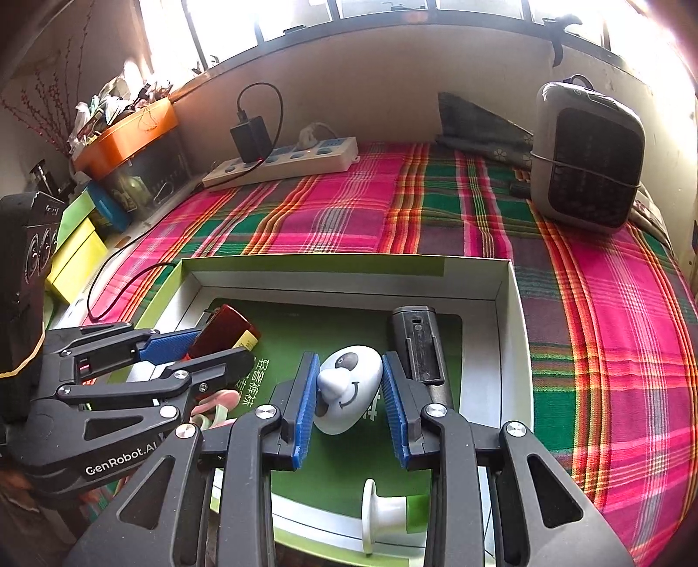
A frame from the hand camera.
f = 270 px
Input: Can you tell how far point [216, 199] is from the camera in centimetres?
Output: 35.9 centimeters
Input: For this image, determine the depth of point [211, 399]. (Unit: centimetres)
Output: 12.6 centimeters
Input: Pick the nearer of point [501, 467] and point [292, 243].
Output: point [501, 467]
